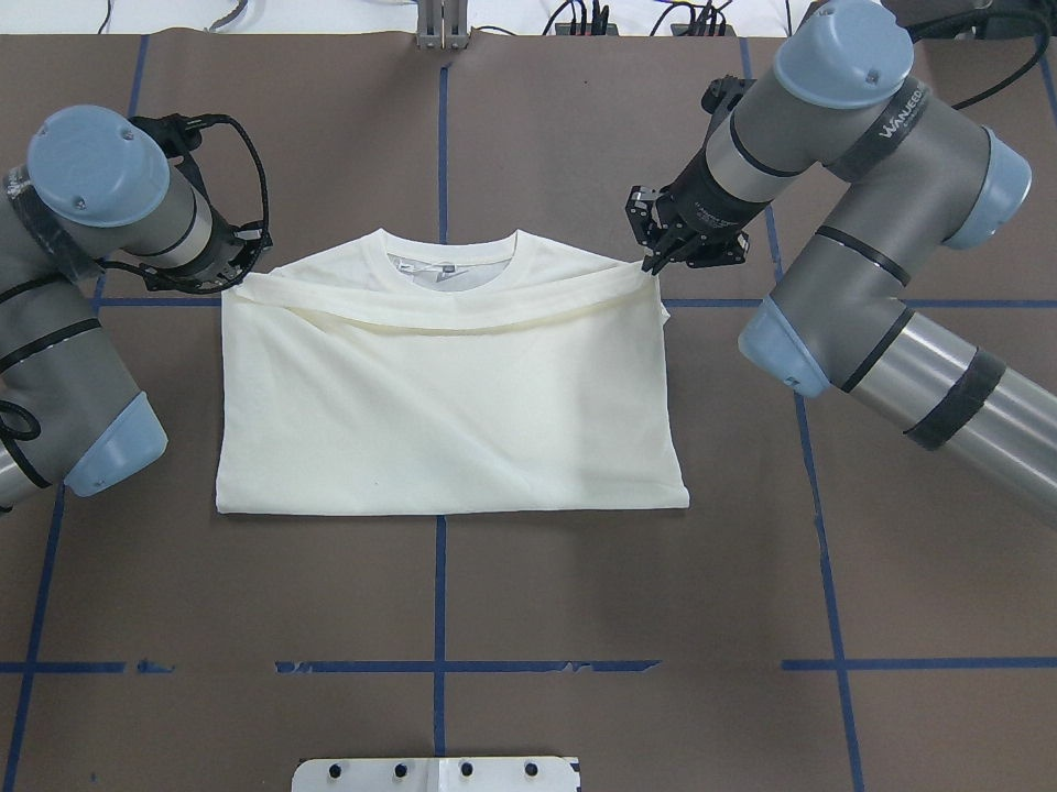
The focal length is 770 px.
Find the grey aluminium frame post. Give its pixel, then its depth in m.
(442, 23), 0.989 m
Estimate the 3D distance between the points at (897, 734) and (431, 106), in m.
0.875
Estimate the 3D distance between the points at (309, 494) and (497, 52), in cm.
64.2
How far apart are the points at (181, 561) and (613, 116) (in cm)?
74.8
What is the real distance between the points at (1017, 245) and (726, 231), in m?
0.512
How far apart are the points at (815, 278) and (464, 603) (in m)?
0.448
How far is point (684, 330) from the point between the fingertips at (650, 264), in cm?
11.1
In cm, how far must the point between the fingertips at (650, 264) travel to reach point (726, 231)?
14.5
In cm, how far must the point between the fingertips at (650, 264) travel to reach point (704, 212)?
15.8
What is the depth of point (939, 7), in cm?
112.0
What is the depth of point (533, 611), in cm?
78.0
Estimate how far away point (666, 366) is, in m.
0.839
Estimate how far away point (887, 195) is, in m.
0.536
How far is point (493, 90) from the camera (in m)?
1.014
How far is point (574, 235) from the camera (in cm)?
93.3
